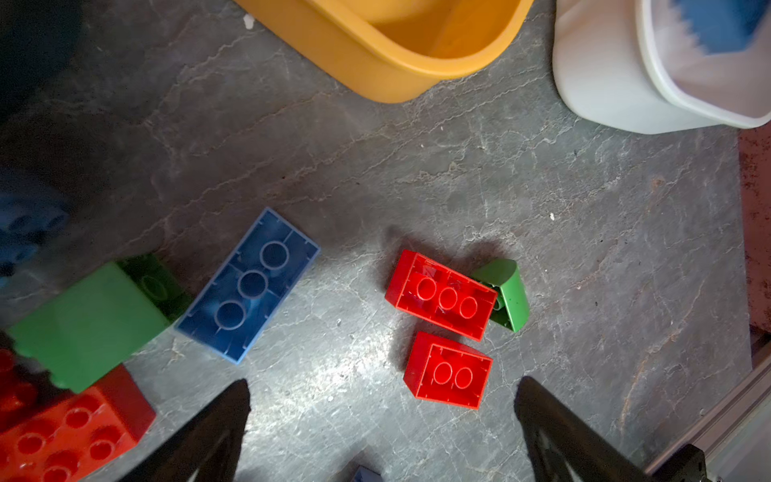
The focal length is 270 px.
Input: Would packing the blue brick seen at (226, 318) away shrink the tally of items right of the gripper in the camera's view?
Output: No
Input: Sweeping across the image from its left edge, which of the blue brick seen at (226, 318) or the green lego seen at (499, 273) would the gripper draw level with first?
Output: The blue brick
